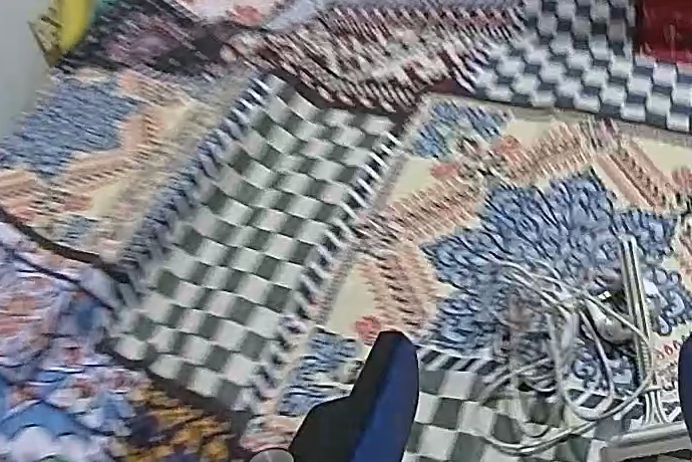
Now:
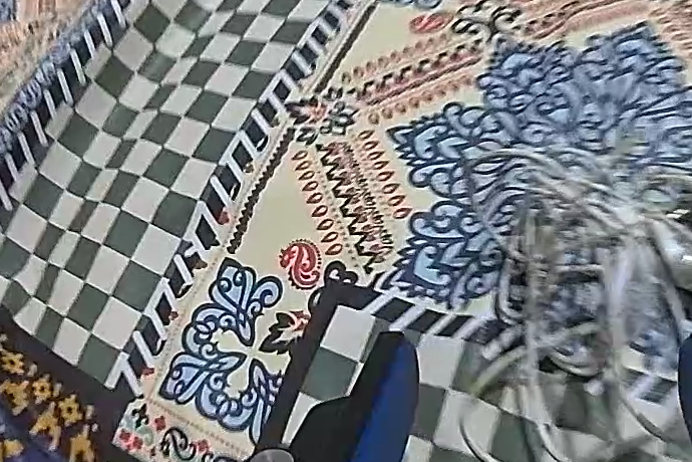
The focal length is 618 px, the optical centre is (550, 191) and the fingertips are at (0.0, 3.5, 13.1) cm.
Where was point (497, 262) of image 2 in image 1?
[493, 327]
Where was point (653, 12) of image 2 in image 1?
[596, 160]
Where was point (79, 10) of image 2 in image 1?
[184, 148]
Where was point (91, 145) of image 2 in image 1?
[202, 249]
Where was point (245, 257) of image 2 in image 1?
[331, 327]
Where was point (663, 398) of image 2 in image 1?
[595, 405]
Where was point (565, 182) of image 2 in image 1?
[534, 278]
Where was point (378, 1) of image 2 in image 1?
[408, 153]
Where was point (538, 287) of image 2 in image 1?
[518, 341]
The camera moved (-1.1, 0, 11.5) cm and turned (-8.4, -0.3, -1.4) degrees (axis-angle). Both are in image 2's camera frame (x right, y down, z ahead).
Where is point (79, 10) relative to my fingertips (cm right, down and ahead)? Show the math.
Match in image 1: (184, 148)
Lens distortion: too large to triangulate
Depth ≈ 21.0 cm
Right of the camera ≈ -21.3 cm
Down from the camera ≈ -8.2 cm
Offset = (right, down, depth) - fingertips = (-21.3, -8.2, 21.0) - (0.0, 3.5, 13.1) = (-21.3, -11.7, 7.9) cm
Is that point where the fingertips would close? no
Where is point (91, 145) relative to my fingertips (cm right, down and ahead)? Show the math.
Match in image 1: (202, 249)
Lens distortion: too large to triangulate
Depth ≈ 19.9 cm
Right of the camera ≈ -18.6 cm
Down from the camera ≈ -1.9 cm
Offset = (right, down, depth) - fingertips = (-18.6, -1.9, 19.9) - (0.0, 3.5, 13.1) = (-18.6, -5.4, 6.8) cm
Is that point where the fingertips would close? no
